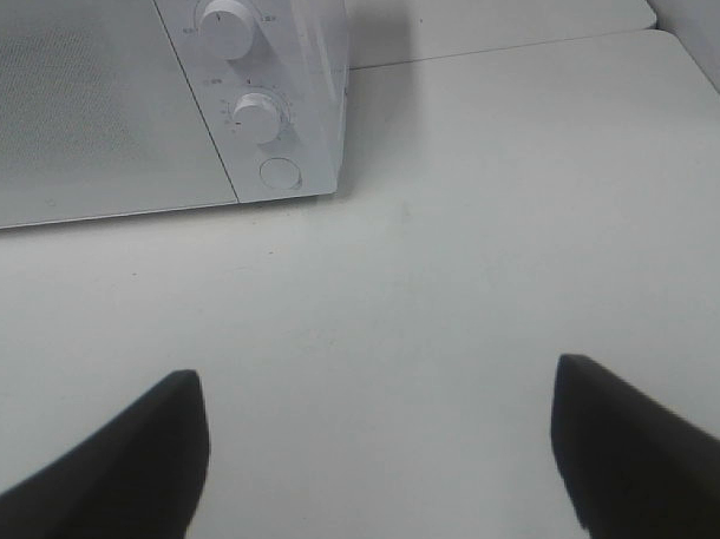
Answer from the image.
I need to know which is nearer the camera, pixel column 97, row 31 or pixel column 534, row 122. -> Pixel column 97, row 31.
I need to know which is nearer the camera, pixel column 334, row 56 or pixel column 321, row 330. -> Pixel column 321, row 330.
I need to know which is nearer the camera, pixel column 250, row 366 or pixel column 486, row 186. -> Pixel column 250, row 366.
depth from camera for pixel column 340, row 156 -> Roughly 550 millimeters.
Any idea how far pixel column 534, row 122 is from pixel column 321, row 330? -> Roughly 315 millimeters.
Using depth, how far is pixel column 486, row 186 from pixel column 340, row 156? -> Roughly 138 millimeters.
